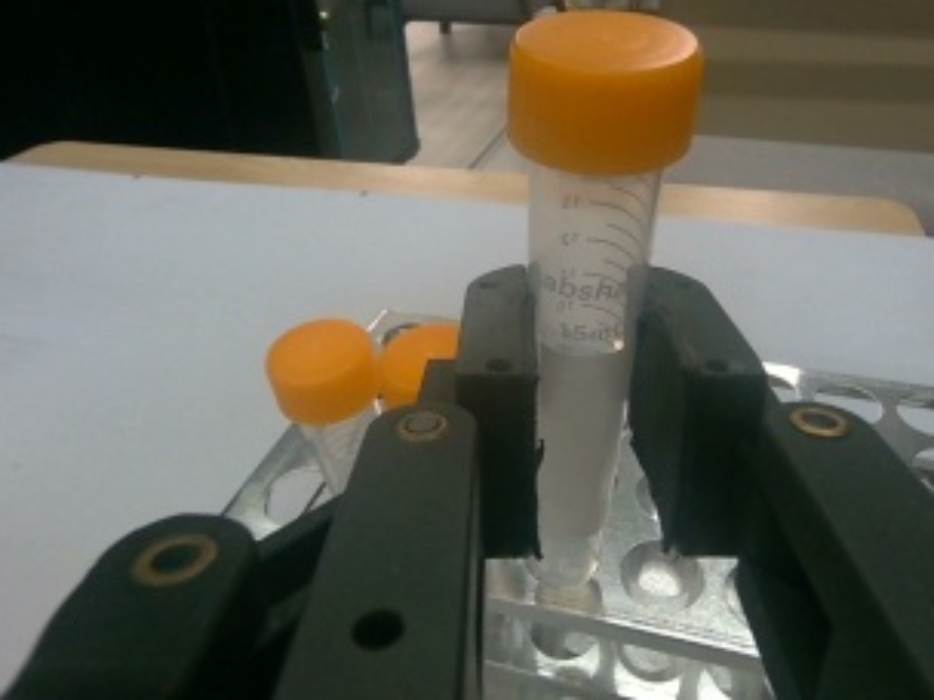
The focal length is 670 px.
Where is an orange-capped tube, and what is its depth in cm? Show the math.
Position in the image: (422, 342)
Opposite edges: (381, 396), (443, 324)
Apparent size = sqrt((443 - 381)^2 + (396 - 324)^2) = 95 px
Actual size: about 1.9 cm
Depth = focal length * actual size / apparent size = 670 * 1.9 / 95 = 13.4 cm
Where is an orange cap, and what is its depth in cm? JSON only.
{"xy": [603, 81], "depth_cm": 5.8}
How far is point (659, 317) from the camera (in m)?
0.085
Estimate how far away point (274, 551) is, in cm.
6.8
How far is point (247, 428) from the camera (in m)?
0.299
